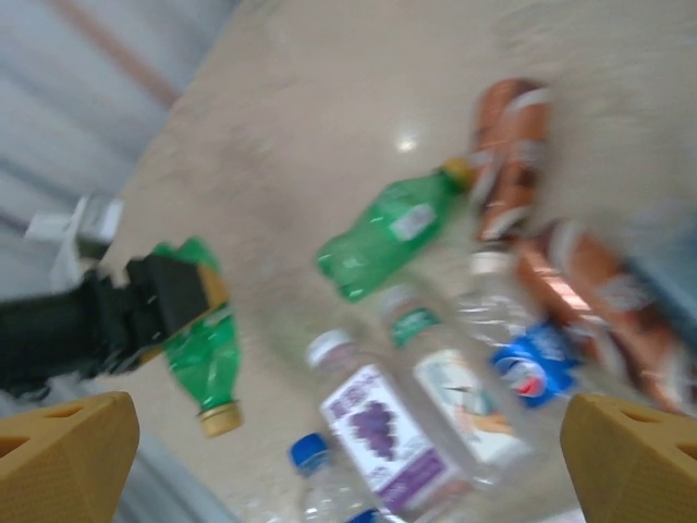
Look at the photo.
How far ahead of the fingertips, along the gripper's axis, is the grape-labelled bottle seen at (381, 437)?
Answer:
15.2 centimetres
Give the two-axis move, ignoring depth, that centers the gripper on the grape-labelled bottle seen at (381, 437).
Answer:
Right: 2.4 centimetres, then down: 18.5 centimetres
